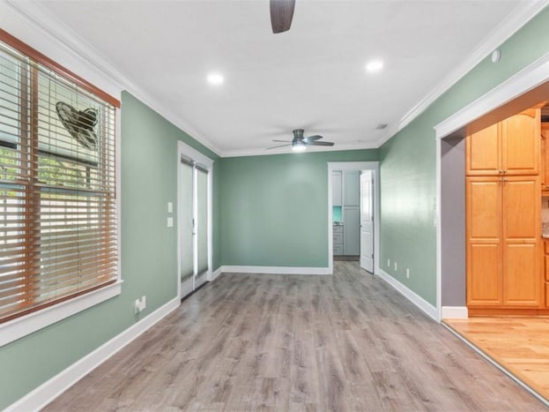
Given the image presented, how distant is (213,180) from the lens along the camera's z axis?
5483 millimetres

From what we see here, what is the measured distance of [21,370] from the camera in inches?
64.8

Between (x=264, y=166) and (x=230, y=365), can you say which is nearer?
(x=230, y=365)

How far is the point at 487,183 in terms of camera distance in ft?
9.94

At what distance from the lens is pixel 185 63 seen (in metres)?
2.38

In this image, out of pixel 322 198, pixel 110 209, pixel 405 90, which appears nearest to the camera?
pixel 110 209

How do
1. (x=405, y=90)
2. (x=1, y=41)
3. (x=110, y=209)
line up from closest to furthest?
(x=1, y=41), (x=110, y=209), (x=405, y=90)

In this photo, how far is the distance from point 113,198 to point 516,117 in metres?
4.47

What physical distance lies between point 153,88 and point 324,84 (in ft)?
6.11

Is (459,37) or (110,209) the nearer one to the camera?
(459,37)

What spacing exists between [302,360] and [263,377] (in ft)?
1.35

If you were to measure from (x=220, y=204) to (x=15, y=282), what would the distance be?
4339 millimetres

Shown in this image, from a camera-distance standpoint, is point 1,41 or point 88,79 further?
point 88,79

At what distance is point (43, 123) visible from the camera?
1.83m

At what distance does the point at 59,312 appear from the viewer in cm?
189

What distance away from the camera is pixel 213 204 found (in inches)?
214

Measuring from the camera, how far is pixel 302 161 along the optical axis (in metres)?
5.62

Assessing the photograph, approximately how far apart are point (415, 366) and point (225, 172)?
191 inches

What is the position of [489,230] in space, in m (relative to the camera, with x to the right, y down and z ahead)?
(2.50, 0.29, 3.03)

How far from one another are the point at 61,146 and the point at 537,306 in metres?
5.05

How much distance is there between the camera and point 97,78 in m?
2.29

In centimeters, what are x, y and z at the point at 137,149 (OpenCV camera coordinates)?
(-150, -62, 287)

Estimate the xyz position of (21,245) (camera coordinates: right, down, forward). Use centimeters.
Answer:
(-159, 25, 165)
